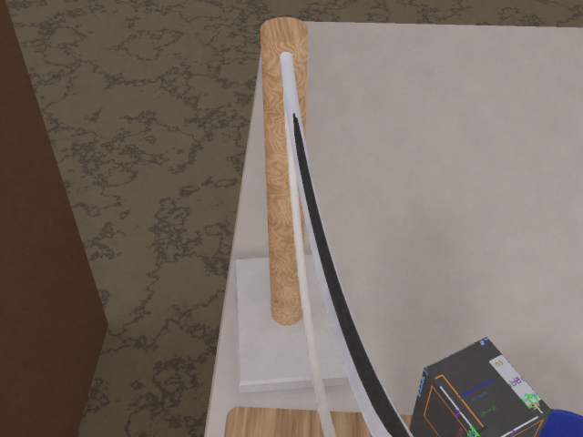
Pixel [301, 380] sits 21 inches from the camera.
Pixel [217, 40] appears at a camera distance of 90 inches.
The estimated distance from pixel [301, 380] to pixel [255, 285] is 4 inches.
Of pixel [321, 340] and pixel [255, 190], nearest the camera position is pixel [321, 340].
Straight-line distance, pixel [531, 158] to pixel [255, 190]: 12 inches.
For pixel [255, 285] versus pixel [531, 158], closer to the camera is pixel [255, 285].
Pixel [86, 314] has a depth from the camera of 52 inches.
